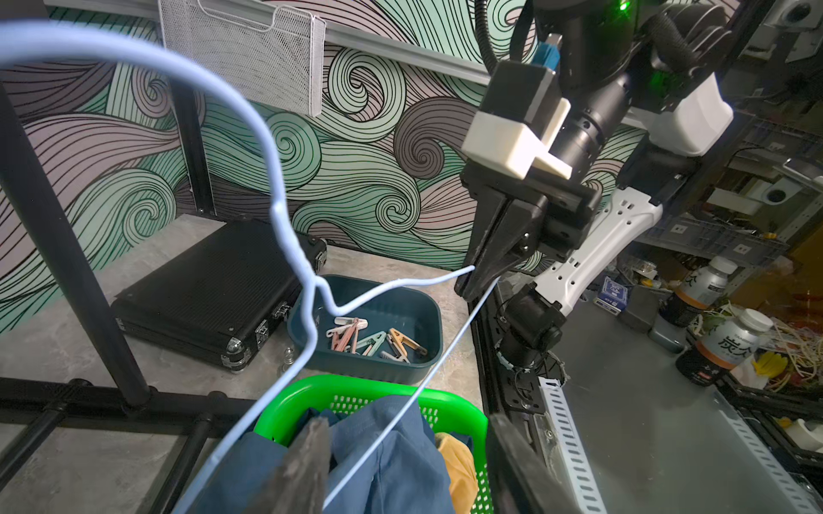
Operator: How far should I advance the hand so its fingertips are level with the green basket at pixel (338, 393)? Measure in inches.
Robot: 7.1 inches
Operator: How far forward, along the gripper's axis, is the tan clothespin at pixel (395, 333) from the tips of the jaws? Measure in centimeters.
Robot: 35.6 centimeters
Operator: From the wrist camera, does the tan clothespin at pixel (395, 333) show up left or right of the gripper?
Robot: Left
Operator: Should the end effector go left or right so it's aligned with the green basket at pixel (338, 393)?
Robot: Left
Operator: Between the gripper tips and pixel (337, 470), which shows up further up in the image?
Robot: The gripper tips
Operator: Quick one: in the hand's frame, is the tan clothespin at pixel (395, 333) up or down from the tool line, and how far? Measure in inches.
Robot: 10.2 inches down
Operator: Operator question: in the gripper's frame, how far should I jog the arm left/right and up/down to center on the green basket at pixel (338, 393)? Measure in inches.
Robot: 3.2 inches left; 7.8 inches down
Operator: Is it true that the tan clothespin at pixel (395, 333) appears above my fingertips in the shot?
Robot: Yes
